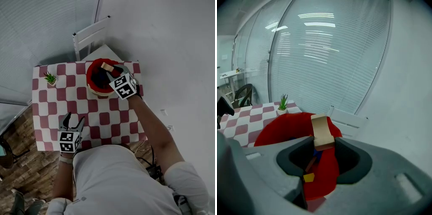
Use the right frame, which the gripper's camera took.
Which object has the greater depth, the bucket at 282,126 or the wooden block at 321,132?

the bucket

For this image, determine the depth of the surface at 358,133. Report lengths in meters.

0.599 m

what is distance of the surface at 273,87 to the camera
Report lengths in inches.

26.8 in

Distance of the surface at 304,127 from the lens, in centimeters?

17.9 cm

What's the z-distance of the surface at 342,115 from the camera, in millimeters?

523 mm

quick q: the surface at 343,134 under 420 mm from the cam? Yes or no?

no

